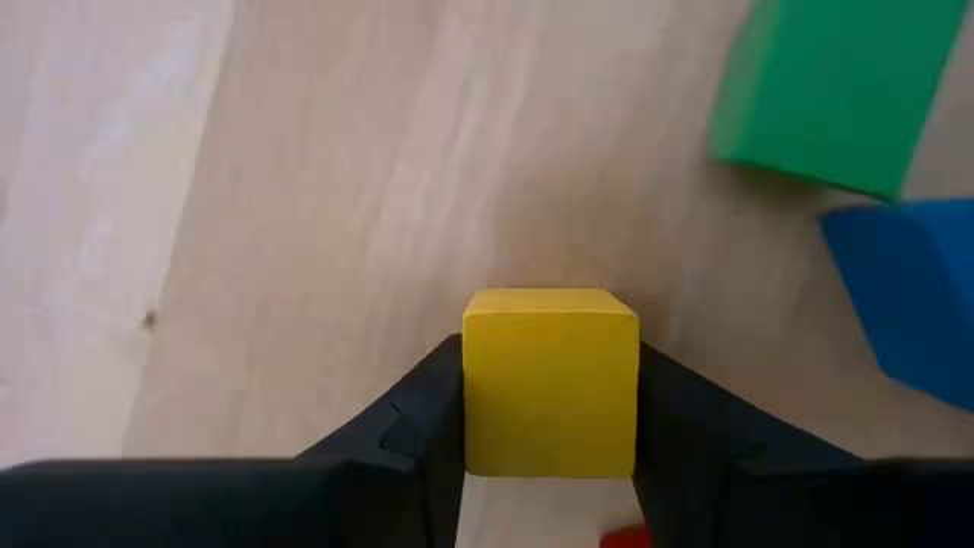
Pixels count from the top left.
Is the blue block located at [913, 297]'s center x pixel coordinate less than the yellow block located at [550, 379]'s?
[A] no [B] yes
A

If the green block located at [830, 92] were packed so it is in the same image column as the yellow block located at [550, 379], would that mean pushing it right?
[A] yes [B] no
B

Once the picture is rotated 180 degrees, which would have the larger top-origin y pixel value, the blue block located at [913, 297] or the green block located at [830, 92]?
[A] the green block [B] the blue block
A

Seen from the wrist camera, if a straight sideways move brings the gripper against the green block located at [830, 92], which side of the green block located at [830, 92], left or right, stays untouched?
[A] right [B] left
A

